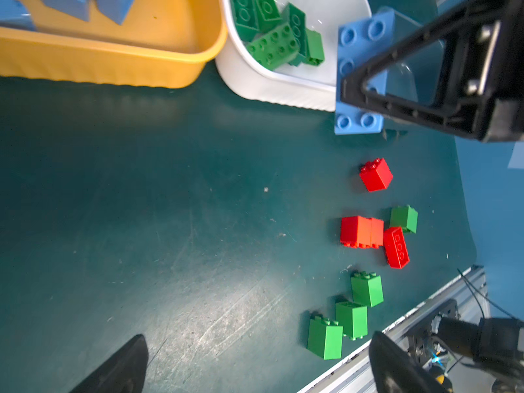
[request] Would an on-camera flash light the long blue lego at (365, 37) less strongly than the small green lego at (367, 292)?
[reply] no
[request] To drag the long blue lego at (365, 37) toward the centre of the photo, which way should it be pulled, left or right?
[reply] left
